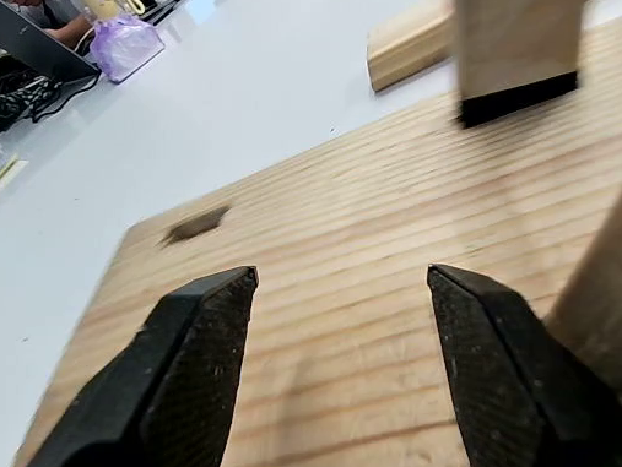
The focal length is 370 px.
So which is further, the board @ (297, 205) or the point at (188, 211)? It would be the point at (188, 211).
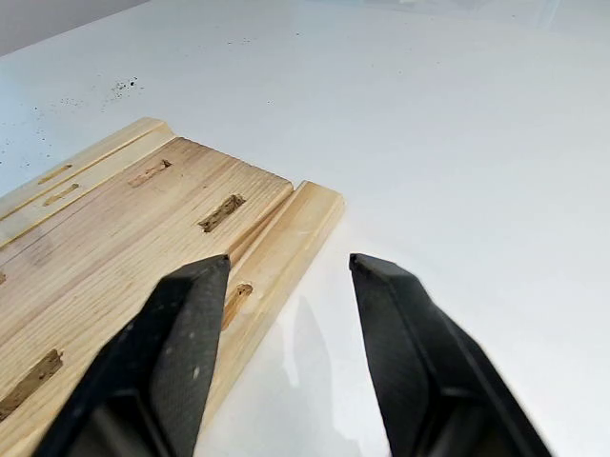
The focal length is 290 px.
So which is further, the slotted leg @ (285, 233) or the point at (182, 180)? It would be the point at (182, 180).
